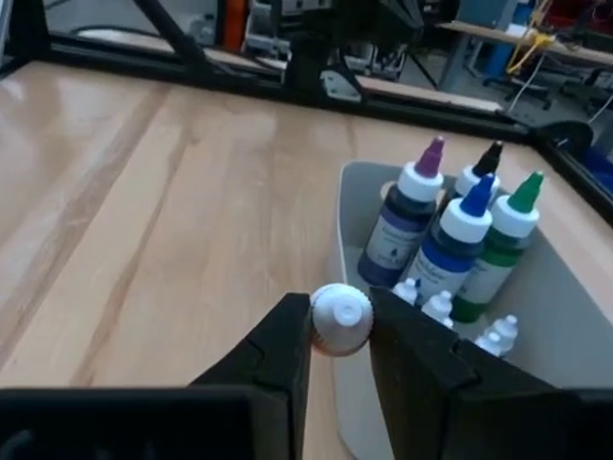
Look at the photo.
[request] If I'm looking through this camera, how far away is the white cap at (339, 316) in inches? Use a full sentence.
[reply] The distance from the camera to the white cap at (339, 316) is 3 inches.
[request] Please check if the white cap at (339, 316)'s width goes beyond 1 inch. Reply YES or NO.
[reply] NO
